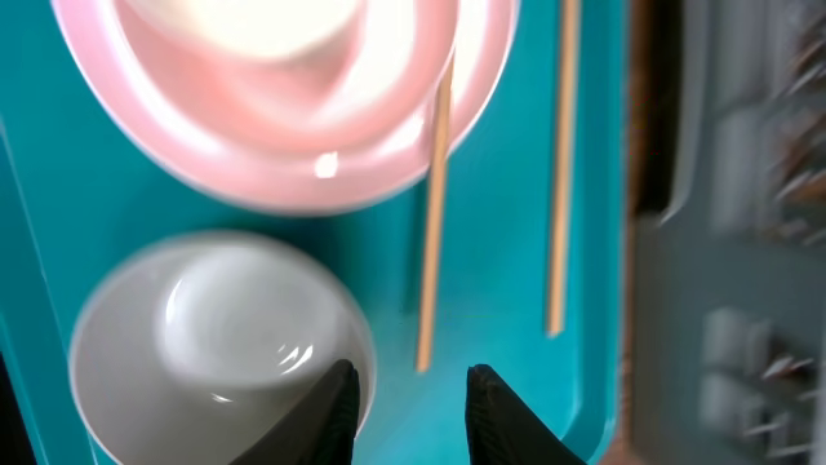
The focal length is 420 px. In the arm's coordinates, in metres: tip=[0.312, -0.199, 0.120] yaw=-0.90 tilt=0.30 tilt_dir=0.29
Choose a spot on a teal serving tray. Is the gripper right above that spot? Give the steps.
Teal serving tray: pixel (93, 202)
Spot straight below the gripper: (384, 257)
Gap right in the image ≈ -0.138 m
Gap up in the image ≈ 0.028 m
Image right, in the arm's axes = (cos(yaw), sin(yaw)) = (cos(-0.90), sin(-0.90)) = (0.622, -0.783)
Image up, in the arm's axes = (-sin(yaw), cos(yaw)) = (0.783, 0.622)
Move = gap right * image right + gap up * image up = -0.138 * (0.622, -0.783) + 0.028 * (0.783, 0.622) = (-0.064, 0.125) m
New position = tip + move = (0.312, -0.199) + (-0.064, 0.125) = (0.248, -0.074) m
Length of the move = sqrt((-0.064)^2 + 0.125^2) = 0.140 m
Lined up (within 0.02 m)? 0.140 >= 0.02, so no
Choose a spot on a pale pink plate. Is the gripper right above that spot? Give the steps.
Pale pink plate: pixel (331, 181)
Spot straight below the gripper: (384, 257)
Gap right in the image ≈ -0.025 m
Gap up in the image ≈ 0.039 m
Image right, in the arm's axes = (cos(yaw), sin(yaw)) = (cos(-0.90), sin(-0.90)) = (0.622, -0.783)
Image up, in the arm's axes = (-sin(yaw), cos(yaw)) = (0.783, 0.622)
Move = gap right * image right + gap up * image up = -0.025 * (0.622, -0.783) + 0.039 * (0.783, 0.622) = (0.015, 0.044) m
New position = tip + move = (0.312, -0.199) + (0.015, 0.044) = (0.327, -0.155) m
Length of the move = sqrt(0.015^2 + 0.044^2) = 0.046 m
Lined up (within 0.02 m)? 0.046 >= 0.02, so no
